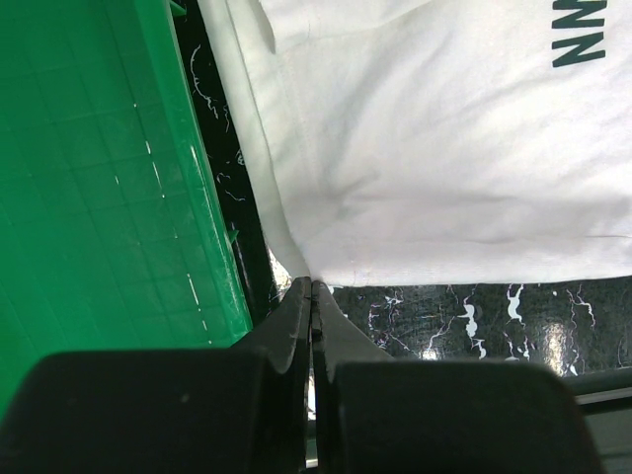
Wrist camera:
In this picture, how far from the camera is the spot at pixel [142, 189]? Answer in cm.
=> I'd estimate 24.2 cm.
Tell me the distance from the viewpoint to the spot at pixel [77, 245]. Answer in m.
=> Somewhere near 0.254 m.
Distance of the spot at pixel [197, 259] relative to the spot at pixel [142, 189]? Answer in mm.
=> About 57 mm, straight-line.
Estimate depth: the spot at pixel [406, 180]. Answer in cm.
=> 24.6 cm, roughly.
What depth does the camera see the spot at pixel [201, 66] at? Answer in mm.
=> 220 mm.
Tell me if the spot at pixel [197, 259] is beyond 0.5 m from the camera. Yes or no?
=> No
